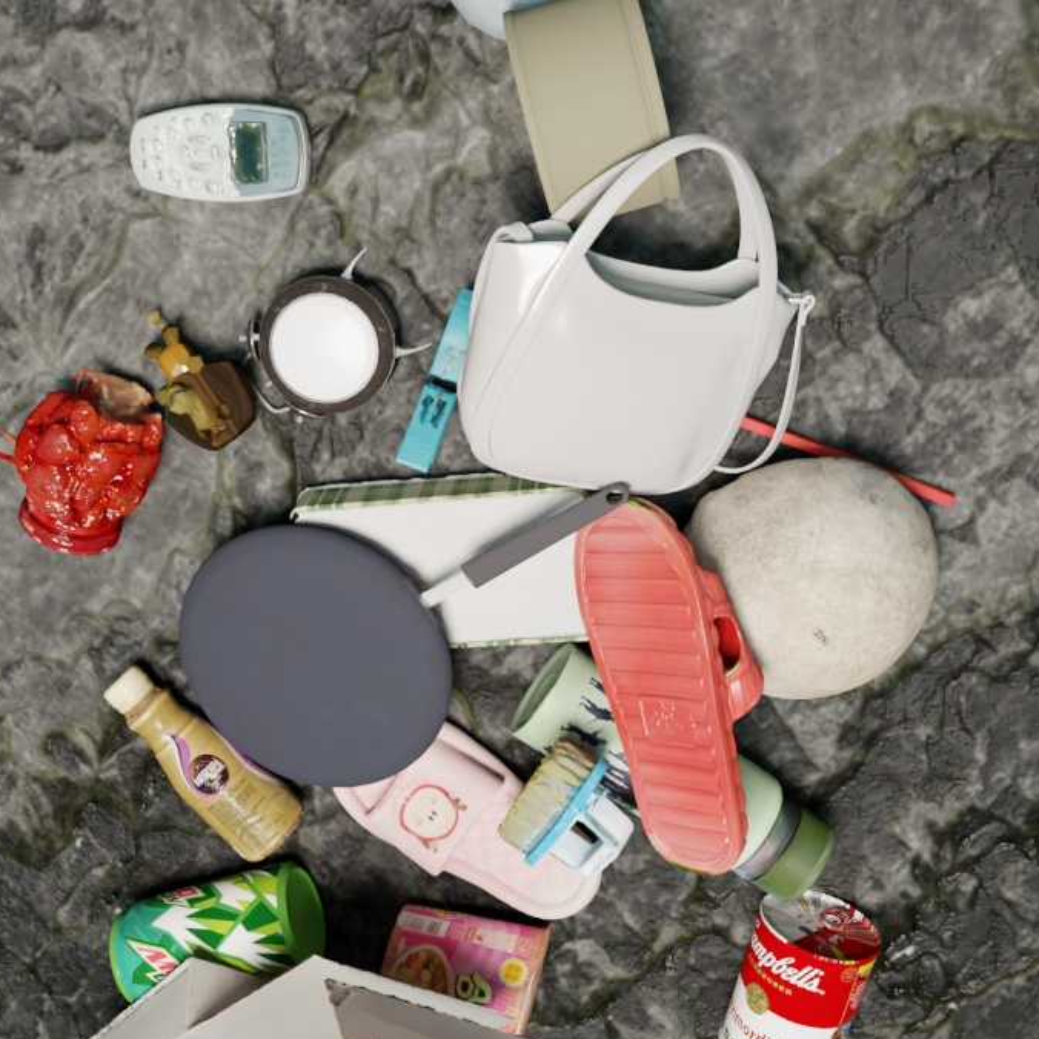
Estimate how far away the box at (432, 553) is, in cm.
95.6
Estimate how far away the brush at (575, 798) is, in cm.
92.4
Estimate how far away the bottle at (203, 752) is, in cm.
102.3
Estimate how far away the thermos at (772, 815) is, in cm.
97.7
